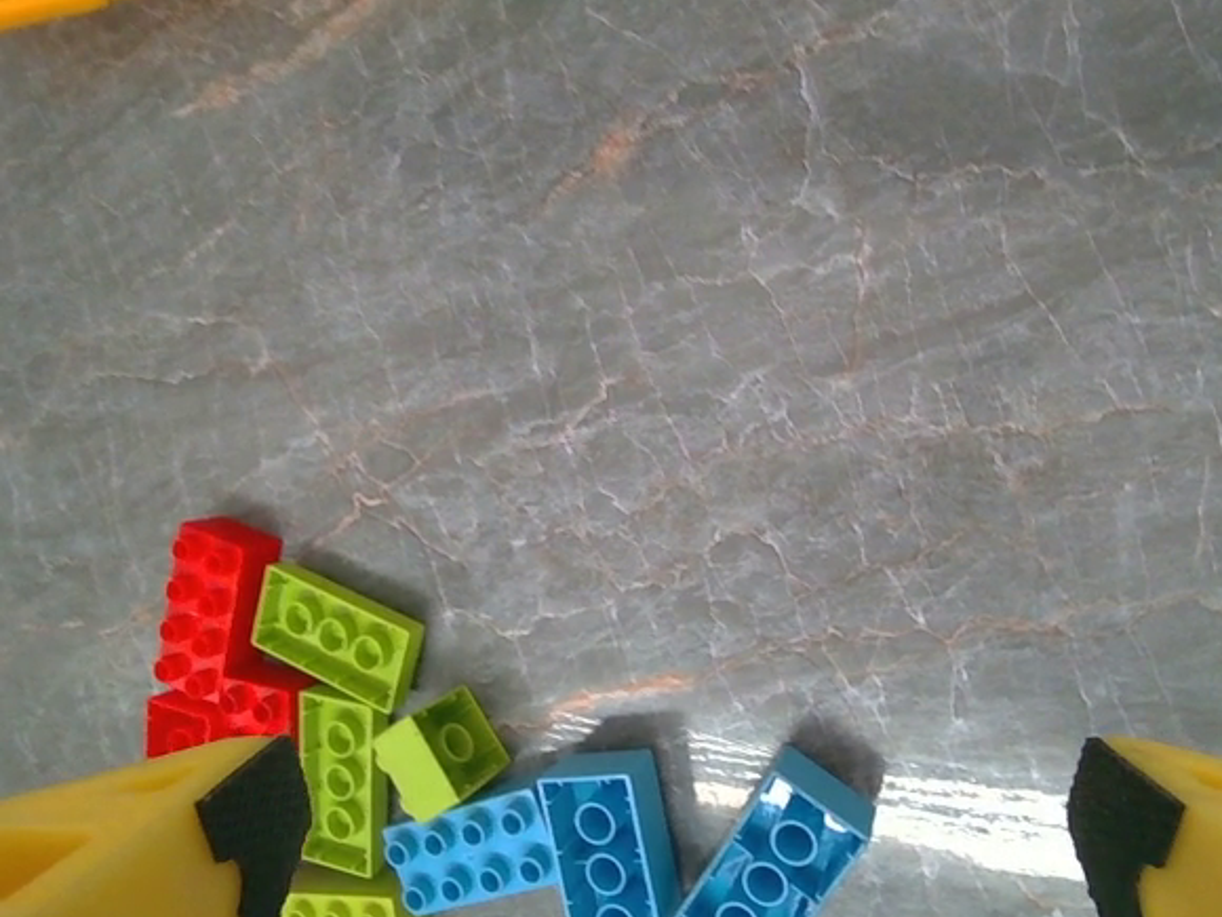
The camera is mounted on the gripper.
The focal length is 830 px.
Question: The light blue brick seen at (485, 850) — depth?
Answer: 267 millimetres from the camera.

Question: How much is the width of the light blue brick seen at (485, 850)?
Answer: About 32 millimetres, judging by the image.

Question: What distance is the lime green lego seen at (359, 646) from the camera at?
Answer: The lime green lego seen at (359, 646) sits about 289 millimetres away.

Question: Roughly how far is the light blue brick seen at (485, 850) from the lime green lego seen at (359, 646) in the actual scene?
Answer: ~82 millimetres

